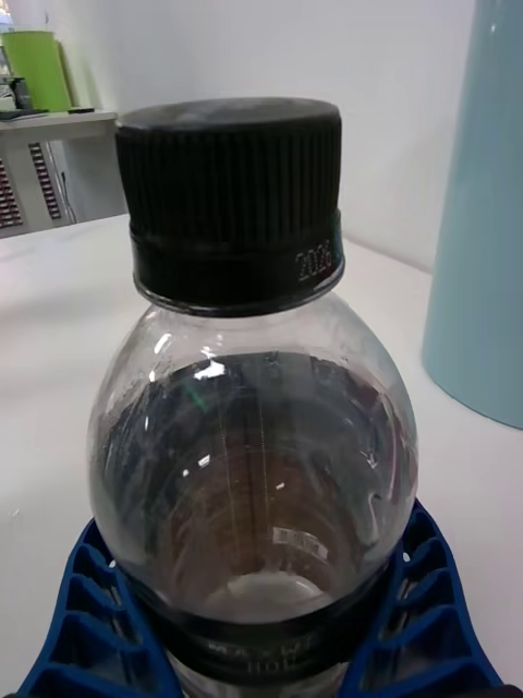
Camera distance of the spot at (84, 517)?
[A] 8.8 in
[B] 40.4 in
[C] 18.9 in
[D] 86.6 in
[A] 8.8 in
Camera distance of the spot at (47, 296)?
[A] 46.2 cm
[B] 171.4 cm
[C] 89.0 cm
[A] 46.2 cm
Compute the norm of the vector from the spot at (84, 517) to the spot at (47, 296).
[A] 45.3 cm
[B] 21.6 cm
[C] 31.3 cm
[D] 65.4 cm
[C] 31.3 cm
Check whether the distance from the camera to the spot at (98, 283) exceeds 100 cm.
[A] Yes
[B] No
[B] No
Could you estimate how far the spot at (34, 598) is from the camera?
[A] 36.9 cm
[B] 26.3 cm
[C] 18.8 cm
[C] 18.8 cm
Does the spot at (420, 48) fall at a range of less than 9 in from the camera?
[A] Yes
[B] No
[B] No
